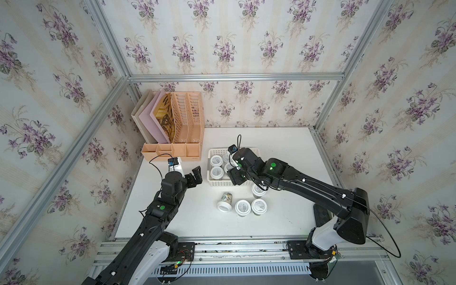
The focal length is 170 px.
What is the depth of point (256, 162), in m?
0.562
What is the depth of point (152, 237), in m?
0.503
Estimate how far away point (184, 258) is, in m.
0.709
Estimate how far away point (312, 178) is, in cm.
48.6
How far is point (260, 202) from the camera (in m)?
0.819
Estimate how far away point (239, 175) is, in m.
0.665
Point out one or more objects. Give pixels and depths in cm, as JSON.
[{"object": "beige folder", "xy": [147, 135], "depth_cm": 96.3}, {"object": "pink folder", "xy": [153, 127], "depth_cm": 93.6}, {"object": "yellow black patterned book", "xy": [168, 126], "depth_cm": 103.3}, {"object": "aluminium rail frame", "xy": [220, 257], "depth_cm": 73.5}]
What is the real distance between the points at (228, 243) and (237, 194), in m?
0.226
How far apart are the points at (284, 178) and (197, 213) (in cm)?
70.7
